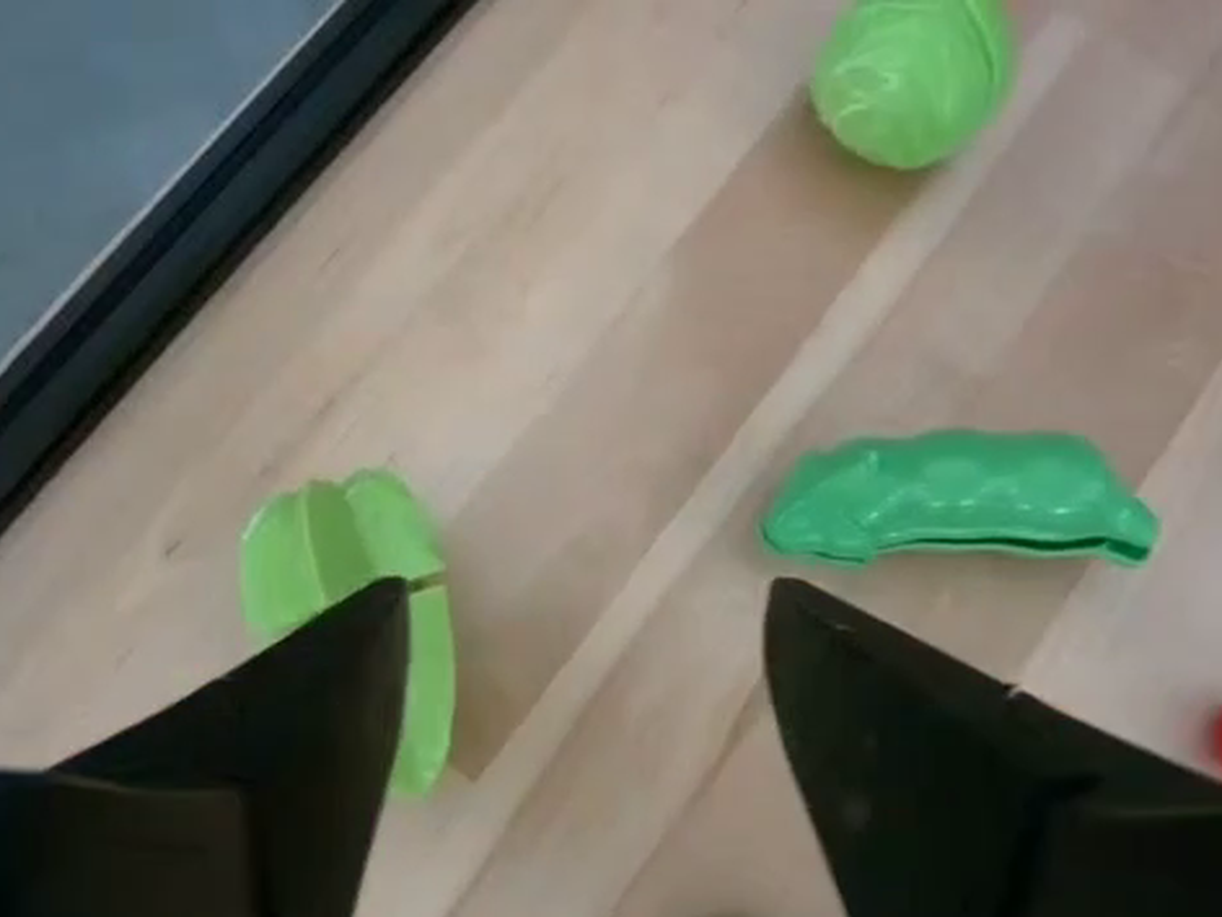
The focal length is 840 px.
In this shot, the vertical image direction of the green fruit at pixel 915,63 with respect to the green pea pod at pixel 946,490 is up.
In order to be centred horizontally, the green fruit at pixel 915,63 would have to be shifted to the left.
